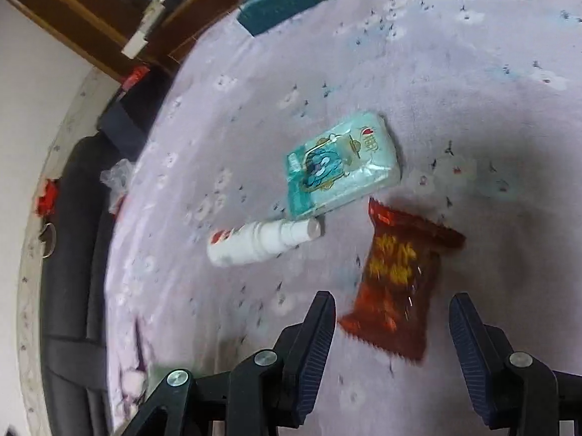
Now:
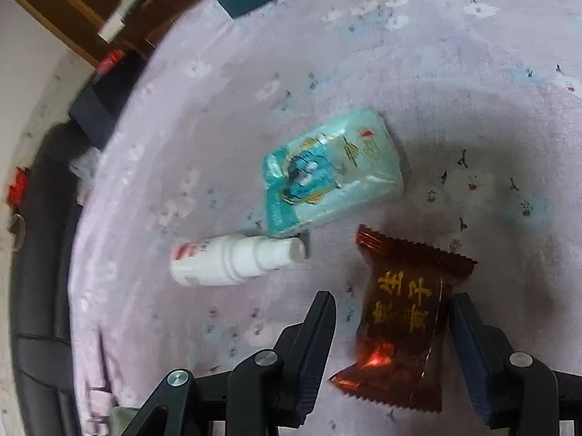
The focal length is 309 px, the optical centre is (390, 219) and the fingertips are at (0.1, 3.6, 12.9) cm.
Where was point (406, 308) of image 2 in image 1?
[393, 263]
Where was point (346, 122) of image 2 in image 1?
[352, 123]
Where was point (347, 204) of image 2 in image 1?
[353, 188]
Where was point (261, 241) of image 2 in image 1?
[285, 223]
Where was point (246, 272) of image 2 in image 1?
[272, 250]
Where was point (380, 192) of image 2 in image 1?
[379, 177]
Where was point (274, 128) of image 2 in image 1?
[294, 132]
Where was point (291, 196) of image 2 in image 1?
[308, 185]
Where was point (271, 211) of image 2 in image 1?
[292, 199]
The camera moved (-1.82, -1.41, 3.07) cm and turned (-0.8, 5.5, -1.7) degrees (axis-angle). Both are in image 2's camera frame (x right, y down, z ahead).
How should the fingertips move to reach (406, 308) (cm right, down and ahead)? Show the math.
In image 1: (393, 263)
Lens distortion: small
Without the rotation = (393, 263) rotated by (0.8, -5.5, 1.7) degrees = (362, 258)
Shift in y = 258 - 308 = -50 px
Pixels from centre = 258 - 219 = 39 px
Depth = (focal length × move down - pixels from centre × move ahead) / shift = (309 × (-1.41) - 39 × 3.07) / (-50) = (-435.69 - 119.73) / (-50) = -555.42 / (-50) = 11.1 cm
Right of the camera = (x - centre x) × depth / focal length = (406 - 390) × 11.1 / 309 = 0.6 cm
Down from the camera = (y - centre y) × depth / focal length = (308 - 219) × 11.1 / 309 = 3.2 cm
From the fingertips = (right, down, depth) - fingertips = (0.6, 3.2, 11.1) - (0.1, 3.6, 12.9) = (0.5, -0.4, -1.8) cm
If I closed now, would that point be between the fingertips? yes
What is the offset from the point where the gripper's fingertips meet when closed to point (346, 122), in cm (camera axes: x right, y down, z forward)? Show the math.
In image 1: (352, 123)
Lens distortion: small
Without the rotation = (352, 123) rotated by (0.8, -5.5, 1.7) degrees = (324, 115)
Shift in x = 324 - 346 = -22 px
Pixels from centre = 324 - 390 = -66 px
Depth = (focal length × move right - pixels from centre × move ahead) / shift = (309 × (-1.82) - (-66) × 3.07) / (-22) = (-562.38 - (-202.62)) / (-22) = -359.76 / (-22) = 16.4 cm
Right of the camera ≈ -2.4 cm
Down from the camera ≈ -5.4 cm
From the fingertips = (right, down, depth) - fingertips = (-2.4, -5.4, 16.4) - (0.1, 3.6, 12.9) = (-2.5, -9.0, 3.5) cm
If I closed now, would that point be between the fingertips? no
